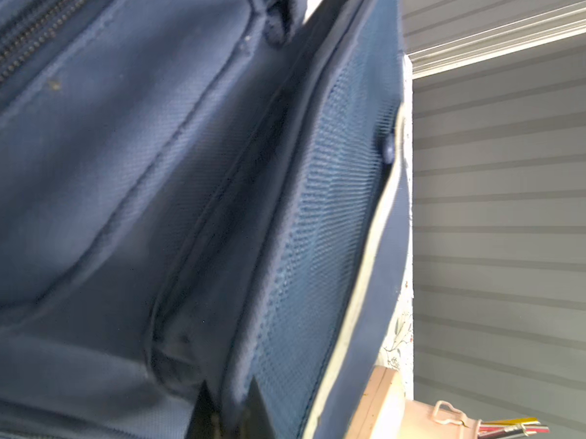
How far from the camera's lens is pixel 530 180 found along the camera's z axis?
0.682m

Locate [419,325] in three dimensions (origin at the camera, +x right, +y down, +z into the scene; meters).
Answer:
(0.248, 0.201, 0.749)

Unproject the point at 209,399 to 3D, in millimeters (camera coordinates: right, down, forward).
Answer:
(-21, 41, 79)

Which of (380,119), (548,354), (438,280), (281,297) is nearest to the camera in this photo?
(281,297)

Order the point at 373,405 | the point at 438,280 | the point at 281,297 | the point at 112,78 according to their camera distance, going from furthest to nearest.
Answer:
the point at 438,280 > the point at 373,405 > the point at 281,297 > the point at 112,78

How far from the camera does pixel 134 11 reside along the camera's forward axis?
77 millimetres

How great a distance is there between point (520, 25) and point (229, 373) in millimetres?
820

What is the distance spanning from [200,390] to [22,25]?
9.1 cm

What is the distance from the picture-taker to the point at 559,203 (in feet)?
2.166

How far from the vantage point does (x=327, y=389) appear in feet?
0.493

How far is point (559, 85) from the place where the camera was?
2.204ft

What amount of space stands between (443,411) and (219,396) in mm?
537

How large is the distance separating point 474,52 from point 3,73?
834 millimetres

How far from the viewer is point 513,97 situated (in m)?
0.704

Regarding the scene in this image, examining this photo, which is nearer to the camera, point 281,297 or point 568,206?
point 281,297

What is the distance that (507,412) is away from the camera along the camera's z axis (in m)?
0.670

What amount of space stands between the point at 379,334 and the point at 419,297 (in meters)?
0.595

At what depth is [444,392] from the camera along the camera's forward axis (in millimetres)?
718

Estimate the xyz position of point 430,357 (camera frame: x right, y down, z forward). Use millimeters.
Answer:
(261, 255, 735)

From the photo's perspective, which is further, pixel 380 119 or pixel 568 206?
pixel 568 206

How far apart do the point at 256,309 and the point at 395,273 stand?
0.454 ft

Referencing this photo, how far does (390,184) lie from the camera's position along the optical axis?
176 millimetres

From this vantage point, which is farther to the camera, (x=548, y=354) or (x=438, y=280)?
(x=438, y=280)
